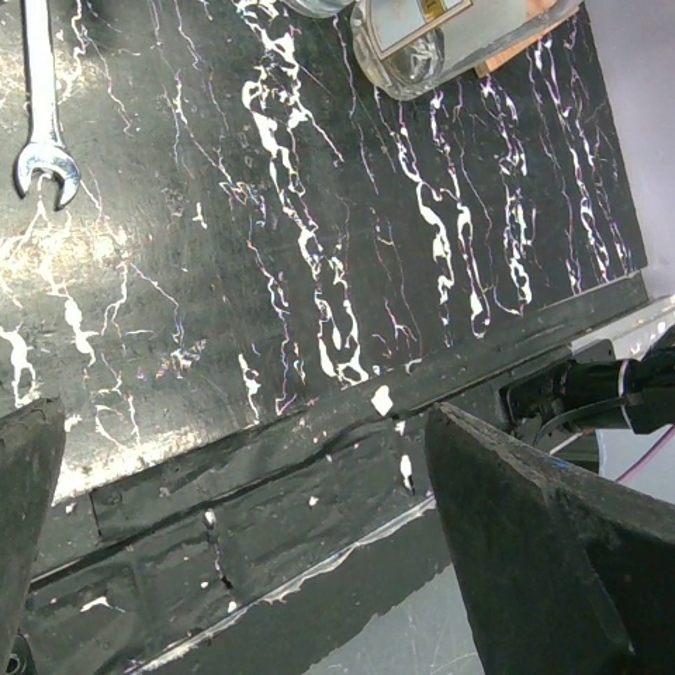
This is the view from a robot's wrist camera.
As seen from the camera, a string stretched from the gripper to the labelled bottle near (x=422, y=38) would run in which direction, left or right?
Right.
If the wrench near (x=45, y=158) were nudged away from the picture's centre line, which way would it travel, left or right?
Left.
Suppose the labelled bottle near (x=422, y=38) stays put and the wrench near (x=45, y=158) gets nudged toward it. Seen from the camera, does the wrench near (x=45, y=158) slide left or right?
Right.
